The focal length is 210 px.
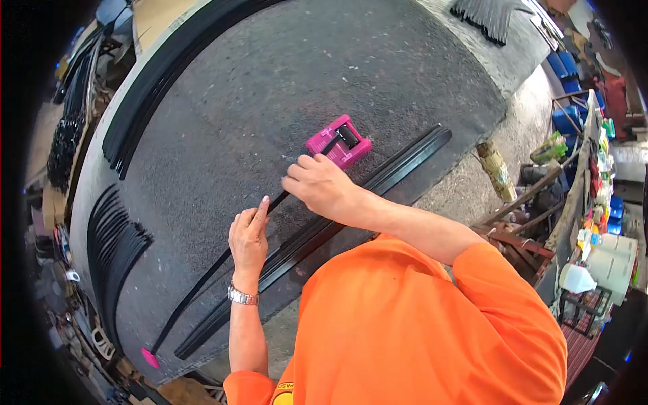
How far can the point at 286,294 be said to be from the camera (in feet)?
1.56

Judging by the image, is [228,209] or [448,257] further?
[228,209]

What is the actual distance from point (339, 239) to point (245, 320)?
0.894 feet

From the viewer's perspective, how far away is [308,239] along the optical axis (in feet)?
1.54

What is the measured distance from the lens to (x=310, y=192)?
31.6 centimetres

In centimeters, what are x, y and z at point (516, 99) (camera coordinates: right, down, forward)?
(164.7, -104.1, 123.4)

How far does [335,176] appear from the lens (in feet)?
1.06

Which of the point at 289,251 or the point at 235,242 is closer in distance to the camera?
the point at 235,242

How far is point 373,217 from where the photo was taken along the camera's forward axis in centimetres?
31.2

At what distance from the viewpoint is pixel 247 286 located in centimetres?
33.6

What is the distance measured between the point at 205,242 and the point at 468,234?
58.9 cm

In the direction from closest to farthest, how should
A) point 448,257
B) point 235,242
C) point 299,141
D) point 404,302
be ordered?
1. point 404,302
2. point 448,257
3. point 235,242
4. point 299,141

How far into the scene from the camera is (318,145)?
422 mm

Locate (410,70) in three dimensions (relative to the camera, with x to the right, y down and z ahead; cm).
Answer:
(17.7, -36.5, 43.8)

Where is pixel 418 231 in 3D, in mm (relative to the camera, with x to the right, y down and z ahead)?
(117, 36, 308)

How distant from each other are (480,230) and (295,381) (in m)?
1.64

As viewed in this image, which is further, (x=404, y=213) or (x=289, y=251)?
(x=289, y=251)

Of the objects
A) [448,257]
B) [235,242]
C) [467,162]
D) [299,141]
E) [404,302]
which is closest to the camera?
[404,302]

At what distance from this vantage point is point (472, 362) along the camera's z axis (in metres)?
0.12

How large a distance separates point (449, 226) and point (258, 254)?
336 mm

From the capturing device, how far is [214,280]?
0.46m

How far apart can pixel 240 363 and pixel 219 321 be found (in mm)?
271

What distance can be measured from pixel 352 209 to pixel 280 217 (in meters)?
0.22
